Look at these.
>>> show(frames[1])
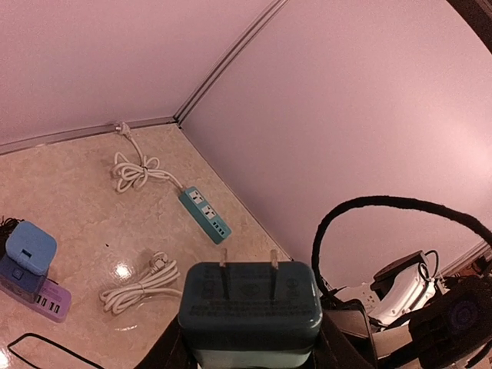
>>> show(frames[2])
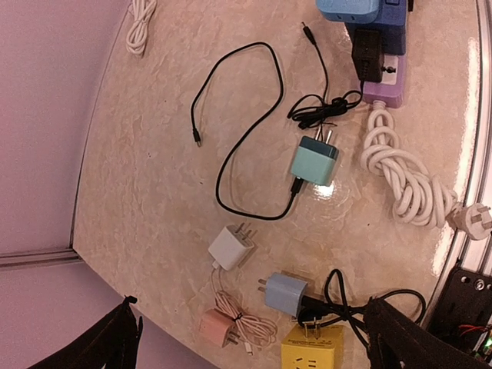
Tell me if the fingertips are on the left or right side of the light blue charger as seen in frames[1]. right
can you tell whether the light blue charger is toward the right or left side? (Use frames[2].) right
